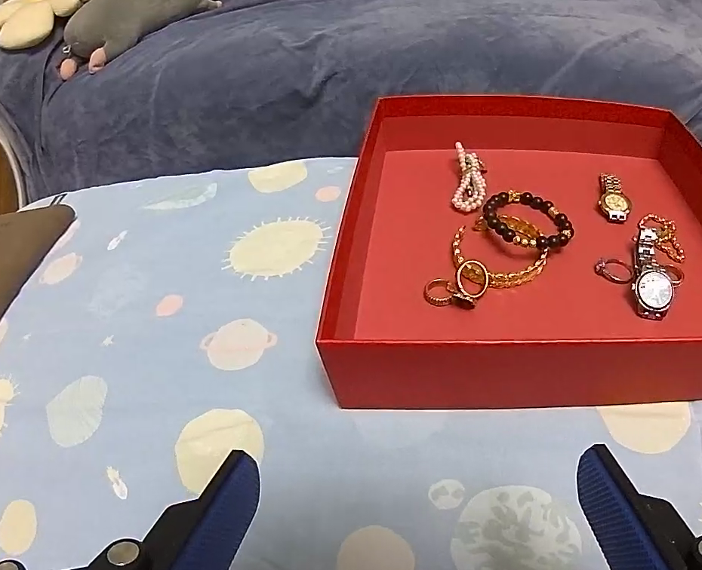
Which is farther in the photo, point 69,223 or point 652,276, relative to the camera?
point 69,223

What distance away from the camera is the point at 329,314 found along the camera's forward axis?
195 millimetres

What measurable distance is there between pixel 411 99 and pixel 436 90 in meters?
0.406

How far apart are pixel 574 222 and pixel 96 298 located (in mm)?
332

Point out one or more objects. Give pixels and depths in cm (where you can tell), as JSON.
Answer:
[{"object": "silver watch", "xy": [652, 289], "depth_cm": 21.7}, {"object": "small gold watch", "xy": [613, 197], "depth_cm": 28.2}, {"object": "thin gold chain", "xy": [664, 231]}, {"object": "dark bead bracelet", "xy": [528, 219]}, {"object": "red open box", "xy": [568, 366], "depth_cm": 16.9}, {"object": "pearl bracelet", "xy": [468, 179]}]

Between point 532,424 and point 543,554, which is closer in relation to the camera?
point 543,554

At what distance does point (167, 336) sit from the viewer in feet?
0.859

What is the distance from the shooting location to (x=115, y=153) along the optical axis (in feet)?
2.866

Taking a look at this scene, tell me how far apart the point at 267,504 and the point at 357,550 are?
44 millimetres

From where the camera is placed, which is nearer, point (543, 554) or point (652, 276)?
point (543, 554)

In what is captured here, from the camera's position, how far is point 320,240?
30.3 cm

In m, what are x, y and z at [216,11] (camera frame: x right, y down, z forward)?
(-0.347, -0.666, 0.968)

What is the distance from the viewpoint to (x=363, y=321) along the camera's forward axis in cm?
24.6

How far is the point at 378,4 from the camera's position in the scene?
81.5cm

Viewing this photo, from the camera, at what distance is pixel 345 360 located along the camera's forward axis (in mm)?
182

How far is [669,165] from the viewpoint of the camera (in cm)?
30.6

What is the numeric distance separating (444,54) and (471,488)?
679mm

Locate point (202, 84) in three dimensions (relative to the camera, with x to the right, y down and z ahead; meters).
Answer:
(-0.280, -0.368, 0.775)
